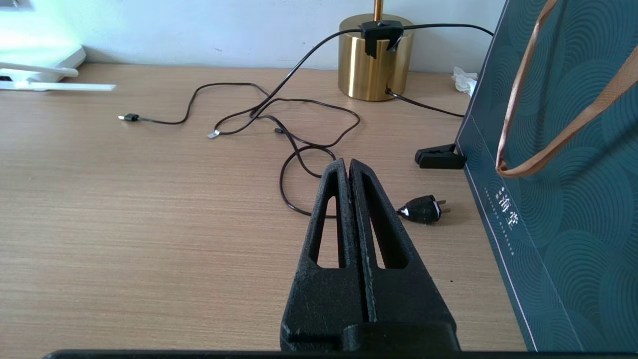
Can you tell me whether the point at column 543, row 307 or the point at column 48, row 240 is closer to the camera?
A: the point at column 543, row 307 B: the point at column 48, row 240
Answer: A
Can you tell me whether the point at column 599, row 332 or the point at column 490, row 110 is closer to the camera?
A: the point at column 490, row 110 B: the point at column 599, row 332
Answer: B
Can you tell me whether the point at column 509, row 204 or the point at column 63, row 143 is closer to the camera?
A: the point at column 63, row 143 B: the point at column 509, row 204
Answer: B
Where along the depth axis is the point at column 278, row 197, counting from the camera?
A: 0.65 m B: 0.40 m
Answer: B
